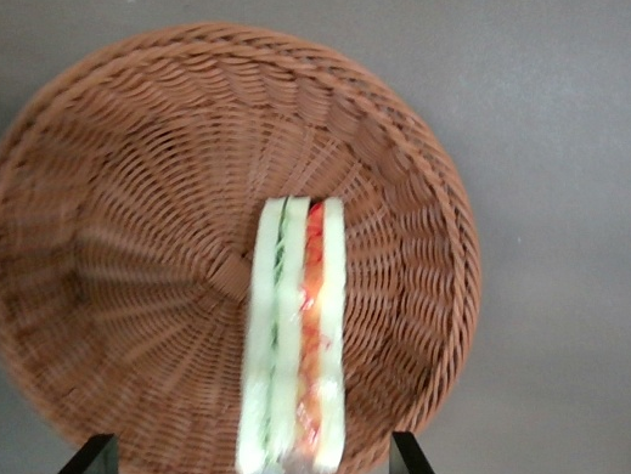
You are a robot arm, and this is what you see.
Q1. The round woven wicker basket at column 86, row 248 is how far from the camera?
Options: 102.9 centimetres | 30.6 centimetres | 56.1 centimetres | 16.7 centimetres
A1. 30.6 centimetres

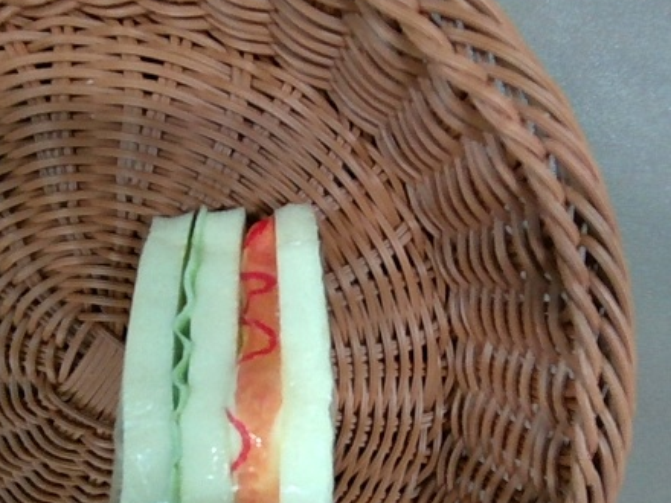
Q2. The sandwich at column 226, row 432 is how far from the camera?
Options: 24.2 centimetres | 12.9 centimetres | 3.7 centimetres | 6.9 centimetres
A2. 12.9 centimetres

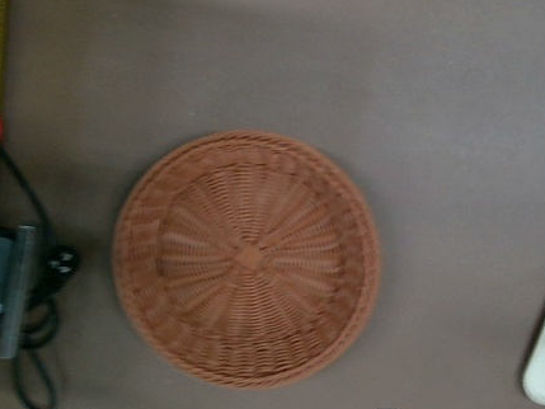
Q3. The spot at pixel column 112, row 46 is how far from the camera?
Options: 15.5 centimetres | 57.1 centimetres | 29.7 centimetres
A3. 57.1 centimetres

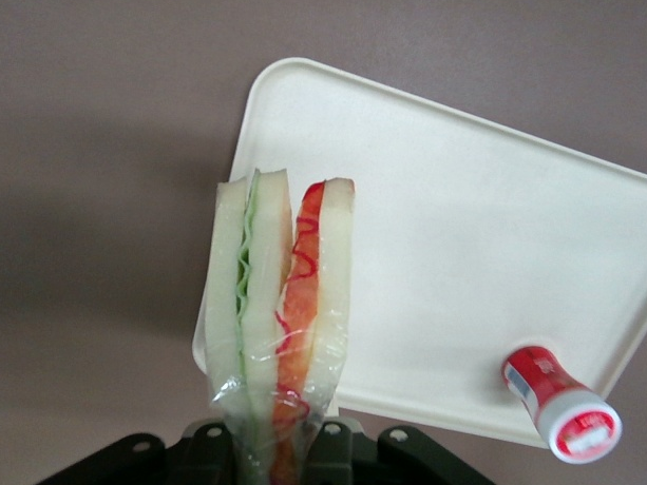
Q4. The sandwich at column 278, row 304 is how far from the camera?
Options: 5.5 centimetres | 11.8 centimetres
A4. 11.8 centimetres

